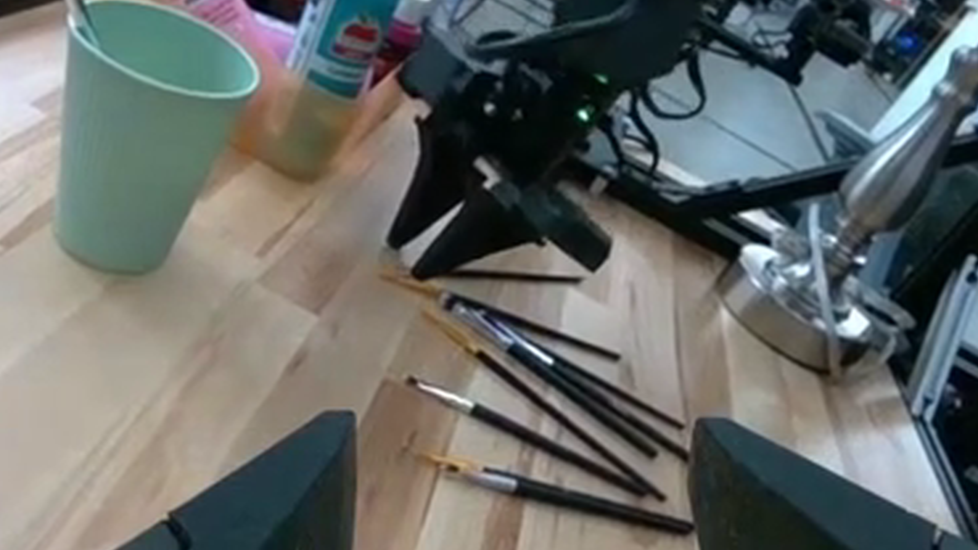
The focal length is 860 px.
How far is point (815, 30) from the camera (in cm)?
180.6
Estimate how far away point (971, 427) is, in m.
0.834
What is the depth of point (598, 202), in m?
0.770
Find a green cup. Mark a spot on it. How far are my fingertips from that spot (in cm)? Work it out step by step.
Where the fingertips would meet: pixel (527, 470), depth ≈ 11.0 cm
Green cup: pixel (151, 141), depth ≈ 35.6 cm
Forward = object depth - fingertip depth = 35.6 - 11.0 = 24.6 cm
Right of the fingertips ≈ -13.3 cm
Down from the fingertips ≈ -9.3 cm
Distance = sqrt(forward^2 + right^2 + down^2) = sqrt(24.6^2 + (-13.3)^2 + (-9.3)^2) = 29.5 cm
